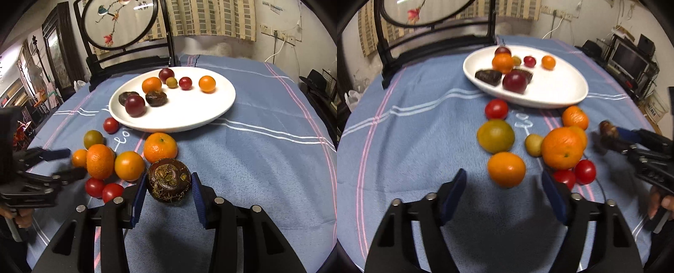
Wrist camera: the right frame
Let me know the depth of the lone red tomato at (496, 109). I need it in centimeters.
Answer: 16.3
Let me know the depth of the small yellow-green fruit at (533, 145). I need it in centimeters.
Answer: 14.2
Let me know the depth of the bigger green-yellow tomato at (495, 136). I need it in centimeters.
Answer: 12.9
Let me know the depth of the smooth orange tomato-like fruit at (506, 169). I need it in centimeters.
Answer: 11.1
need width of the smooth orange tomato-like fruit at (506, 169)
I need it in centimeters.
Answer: 3.7
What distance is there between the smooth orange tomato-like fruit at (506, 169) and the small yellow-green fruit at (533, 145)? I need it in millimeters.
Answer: 47
